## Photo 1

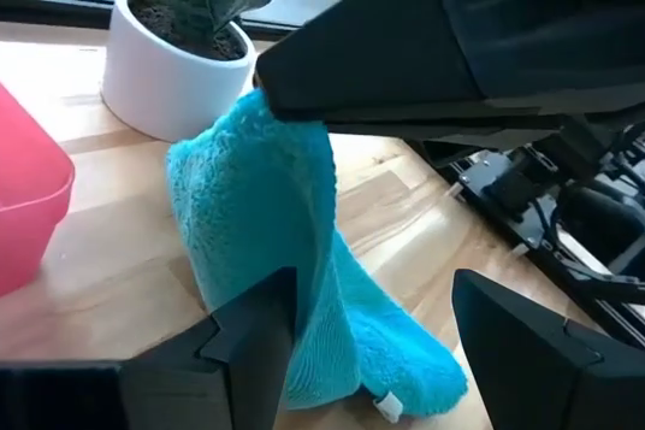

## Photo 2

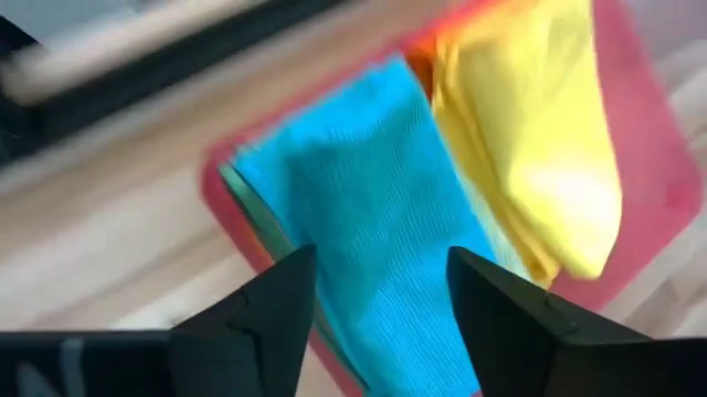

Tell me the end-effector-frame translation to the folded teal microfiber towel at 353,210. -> 0.4 inches left, 0.0 inches up and 1.8 inches forward in the hand's frame.
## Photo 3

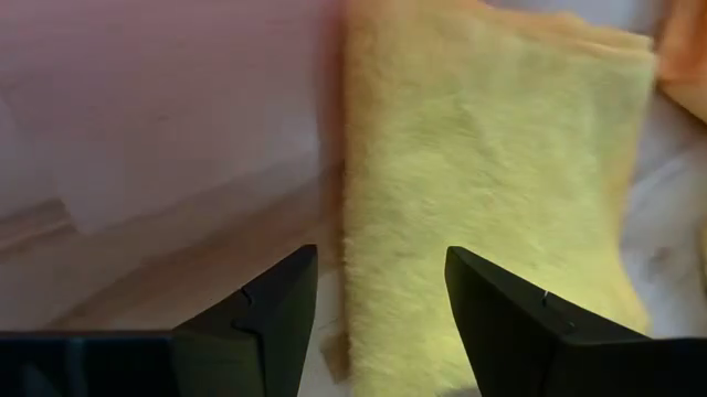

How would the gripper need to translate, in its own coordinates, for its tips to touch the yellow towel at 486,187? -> To get to the yellow towel at 486,187: 1.9 inches right, 0.3 inches up and 2.2 inches forward.
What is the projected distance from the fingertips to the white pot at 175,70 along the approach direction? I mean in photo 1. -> That'd be 7.2 inches.
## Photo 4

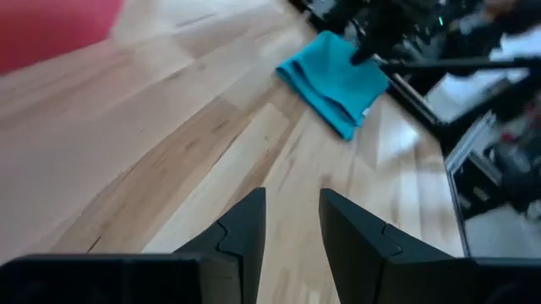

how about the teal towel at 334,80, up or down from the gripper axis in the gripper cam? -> Nudge it up.
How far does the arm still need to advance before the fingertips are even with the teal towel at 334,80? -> 13.5 inches ahead.
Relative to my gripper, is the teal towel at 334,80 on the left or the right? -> Right, I think.
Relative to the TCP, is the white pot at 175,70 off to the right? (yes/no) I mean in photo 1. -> No
